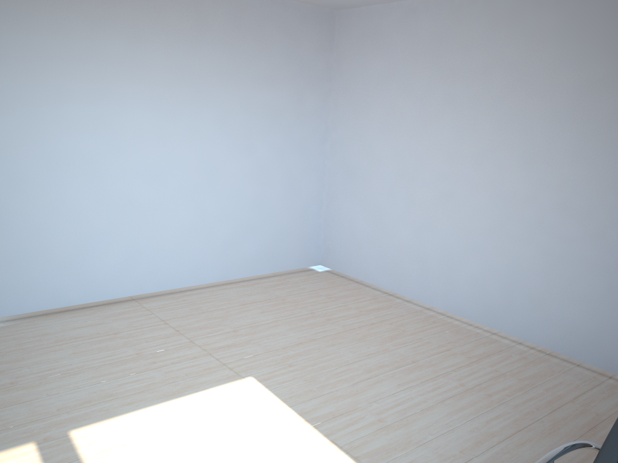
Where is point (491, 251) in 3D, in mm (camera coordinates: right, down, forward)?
(1598, 178, 4907)

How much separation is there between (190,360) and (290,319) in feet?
3.80

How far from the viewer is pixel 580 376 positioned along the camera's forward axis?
13.8 ft

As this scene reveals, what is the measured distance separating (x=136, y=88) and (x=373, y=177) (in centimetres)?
251

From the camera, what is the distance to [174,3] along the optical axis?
4982mm

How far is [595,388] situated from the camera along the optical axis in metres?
4.02

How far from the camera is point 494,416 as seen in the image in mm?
3551

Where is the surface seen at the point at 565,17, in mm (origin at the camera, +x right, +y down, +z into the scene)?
(1948, -1626, 4231)

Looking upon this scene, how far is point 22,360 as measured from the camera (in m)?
3.94

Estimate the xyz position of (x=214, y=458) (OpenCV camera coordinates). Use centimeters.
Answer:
(-50, 120, 296)

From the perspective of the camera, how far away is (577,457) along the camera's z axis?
10.4 ft

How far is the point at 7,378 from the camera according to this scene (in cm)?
368

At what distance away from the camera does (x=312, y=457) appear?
9.91 feet

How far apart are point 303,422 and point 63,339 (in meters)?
2.12

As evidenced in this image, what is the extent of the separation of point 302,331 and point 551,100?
108 inches

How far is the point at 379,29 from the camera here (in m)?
5.69

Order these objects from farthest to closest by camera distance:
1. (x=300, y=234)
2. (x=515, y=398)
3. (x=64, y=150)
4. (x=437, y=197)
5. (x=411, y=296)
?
(x=300, y=234)
(x=411, y=296)
(x=437, y=197)
(x=64, y=150)
(x=515, y=398)

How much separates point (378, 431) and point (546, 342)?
2017 millimetres

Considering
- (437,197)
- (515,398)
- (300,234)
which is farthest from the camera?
(300,234)

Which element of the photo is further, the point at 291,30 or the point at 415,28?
the point at 291,30

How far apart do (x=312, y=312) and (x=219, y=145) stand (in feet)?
6.16

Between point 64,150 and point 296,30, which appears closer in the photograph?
point 64,150
